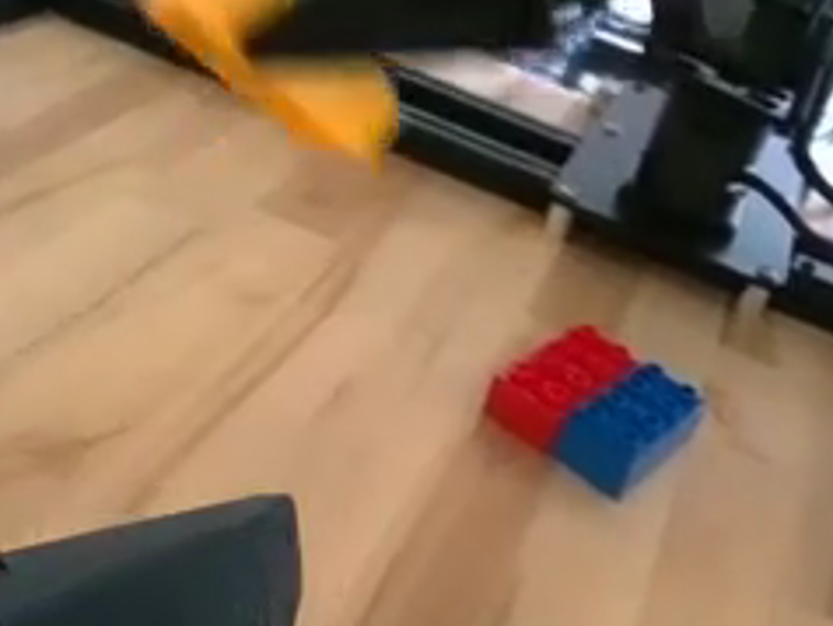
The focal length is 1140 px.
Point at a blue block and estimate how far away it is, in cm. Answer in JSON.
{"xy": [624, 435], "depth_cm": 42.2}
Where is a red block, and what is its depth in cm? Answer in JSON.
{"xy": [554, 382], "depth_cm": 44.0}
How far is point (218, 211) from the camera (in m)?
0.502
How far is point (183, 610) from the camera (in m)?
0.081
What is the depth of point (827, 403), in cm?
52.3
